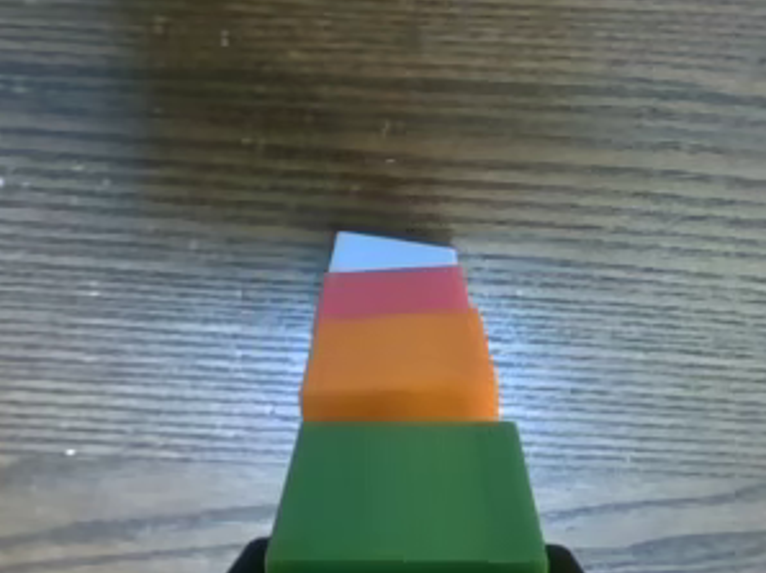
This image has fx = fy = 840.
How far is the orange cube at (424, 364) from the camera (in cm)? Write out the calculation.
True size ≈ 2.5 cm
Edges: (309, 364), (492, 364)
Size in pixels = 492 - 309 = 183 px
Depth = focal length × true size / size in pixels = 840 × 2.5 / 183 = 11.5 cm
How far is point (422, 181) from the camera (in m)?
0.177
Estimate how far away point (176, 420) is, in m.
0.196
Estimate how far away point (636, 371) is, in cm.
19.3
